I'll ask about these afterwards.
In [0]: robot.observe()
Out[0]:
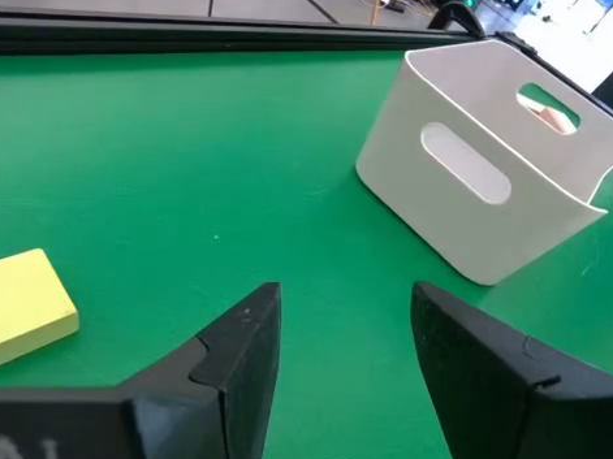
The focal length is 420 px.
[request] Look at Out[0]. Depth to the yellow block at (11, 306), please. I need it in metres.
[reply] 0.137
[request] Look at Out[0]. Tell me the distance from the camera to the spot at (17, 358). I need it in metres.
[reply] 0.144
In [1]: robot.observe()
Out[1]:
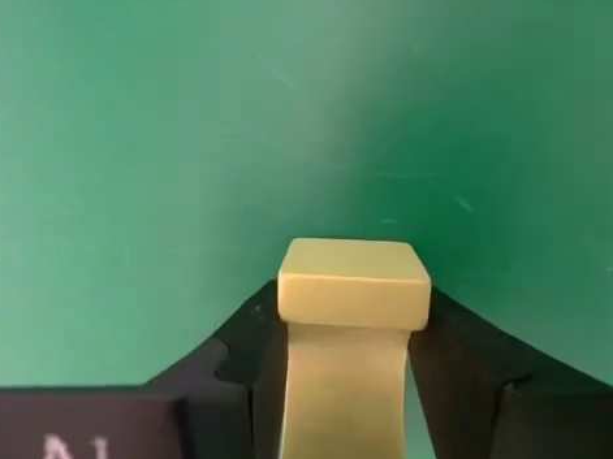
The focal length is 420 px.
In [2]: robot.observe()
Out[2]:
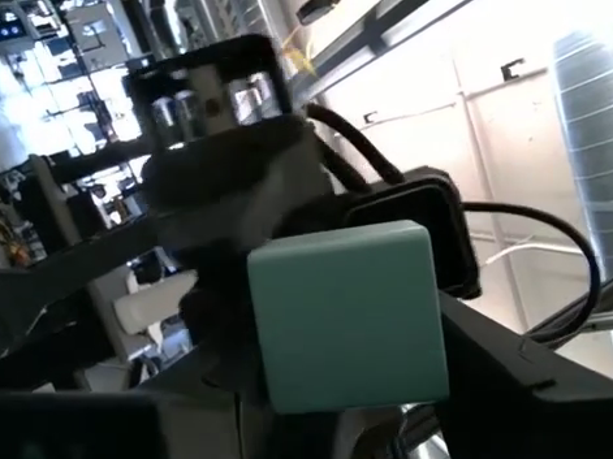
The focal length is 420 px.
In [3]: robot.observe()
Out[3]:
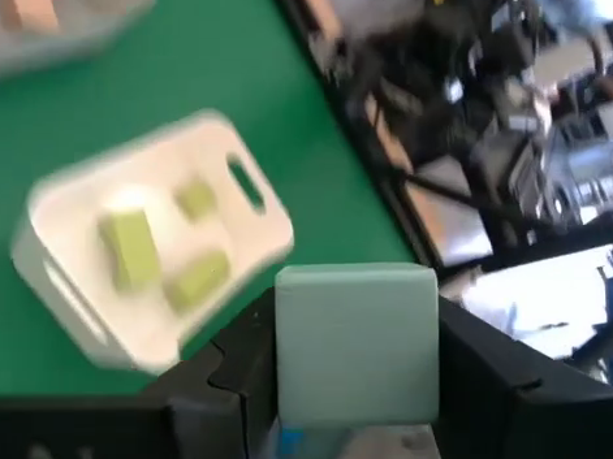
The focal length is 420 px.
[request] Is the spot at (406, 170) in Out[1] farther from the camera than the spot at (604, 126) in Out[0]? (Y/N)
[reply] N
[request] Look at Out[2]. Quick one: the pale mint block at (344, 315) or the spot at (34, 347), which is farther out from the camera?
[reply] spot at (34, 347)
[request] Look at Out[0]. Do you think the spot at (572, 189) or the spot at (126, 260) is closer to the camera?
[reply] spot at (126, 260)
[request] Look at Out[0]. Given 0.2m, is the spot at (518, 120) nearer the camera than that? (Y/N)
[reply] N
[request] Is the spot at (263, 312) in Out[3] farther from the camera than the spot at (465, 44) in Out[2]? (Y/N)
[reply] N
